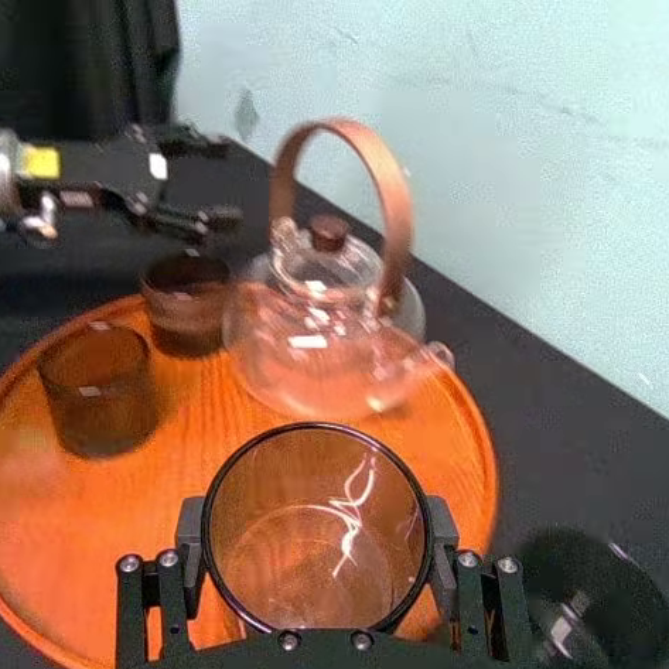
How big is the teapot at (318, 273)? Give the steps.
Real span ~ 18.4 cm
Endpoints: (284, 144), (356, 416)
Apparent span = sqrt((356 - 284)**2 + (416 - 144)**2) = 281 px
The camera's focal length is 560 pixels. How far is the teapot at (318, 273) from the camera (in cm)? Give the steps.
Depth = focal length * real span / apparent span = 560 * 18.4 / 281 = 36.7 cm
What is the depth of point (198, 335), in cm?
41.8
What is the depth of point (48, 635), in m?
0.261
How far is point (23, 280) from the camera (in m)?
0.521
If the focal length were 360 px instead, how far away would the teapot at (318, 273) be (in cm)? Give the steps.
Depth = focal length * real span / apparent span = 360 * 18.4 / 281 = 23.6 cm
